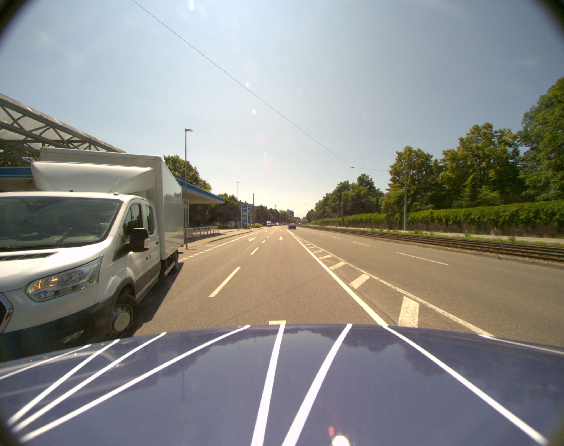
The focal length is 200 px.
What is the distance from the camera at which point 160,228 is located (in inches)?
191

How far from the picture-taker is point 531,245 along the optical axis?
12514 mm

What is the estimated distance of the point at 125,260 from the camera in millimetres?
2743

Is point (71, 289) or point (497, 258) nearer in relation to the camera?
point (71, 289)

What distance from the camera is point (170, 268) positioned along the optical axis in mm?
6324

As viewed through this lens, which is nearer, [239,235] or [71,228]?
[71,228]

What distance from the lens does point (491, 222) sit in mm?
19633

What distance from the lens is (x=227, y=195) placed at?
226 ft

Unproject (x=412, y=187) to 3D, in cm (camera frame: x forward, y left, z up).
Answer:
(3349, -2188, 642)

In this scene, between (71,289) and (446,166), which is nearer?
(71,289)

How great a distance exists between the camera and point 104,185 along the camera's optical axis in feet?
12.6

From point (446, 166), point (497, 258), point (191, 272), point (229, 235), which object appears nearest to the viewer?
point (191, 272)

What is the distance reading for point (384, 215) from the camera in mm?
39376

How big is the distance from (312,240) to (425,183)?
27.8 m

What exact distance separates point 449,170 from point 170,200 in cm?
3802

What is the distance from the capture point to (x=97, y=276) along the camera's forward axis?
2283 millimetres

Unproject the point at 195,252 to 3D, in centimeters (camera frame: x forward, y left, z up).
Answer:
(1265, 562, -173)

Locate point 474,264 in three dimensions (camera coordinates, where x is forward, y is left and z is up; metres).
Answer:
(7.45, -7.21, -1.48)

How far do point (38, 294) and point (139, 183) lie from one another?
2.92 meters

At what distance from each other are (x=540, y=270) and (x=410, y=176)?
32429 mm

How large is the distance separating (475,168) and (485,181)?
7.02 feet

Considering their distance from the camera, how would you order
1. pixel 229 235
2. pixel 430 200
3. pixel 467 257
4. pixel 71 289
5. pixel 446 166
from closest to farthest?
pixel 71 289
pixel 467 257
pixel 229 235
pixel 446 166
pixel 430 200

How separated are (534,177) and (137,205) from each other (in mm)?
28970
